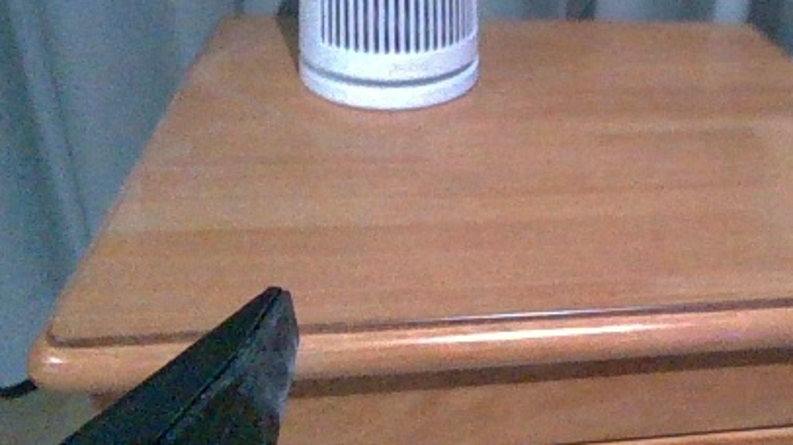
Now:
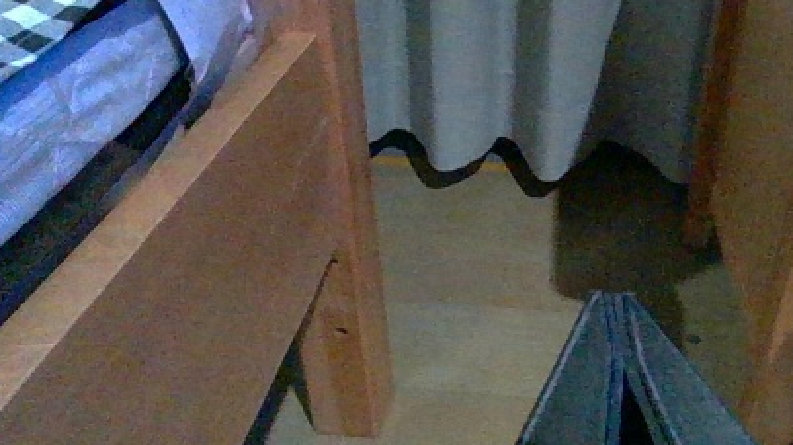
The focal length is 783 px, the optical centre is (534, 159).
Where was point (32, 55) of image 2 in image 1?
out of view
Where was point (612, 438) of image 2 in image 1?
on the gripper
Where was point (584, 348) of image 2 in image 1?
on the gripper
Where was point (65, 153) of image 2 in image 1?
out of view
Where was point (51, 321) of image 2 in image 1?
out of view
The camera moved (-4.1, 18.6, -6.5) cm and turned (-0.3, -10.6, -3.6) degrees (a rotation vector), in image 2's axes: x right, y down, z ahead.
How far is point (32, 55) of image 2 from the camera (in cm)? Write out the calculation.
Match in image 1: out of view, so can't triangulate
Estimated depth ≈ 25.1 cm
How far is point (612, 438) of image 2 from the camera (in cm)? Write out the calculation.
Match in image 1: it moves with the camera, so can't triangulate
Estimated depth ≈ 7.3 cm
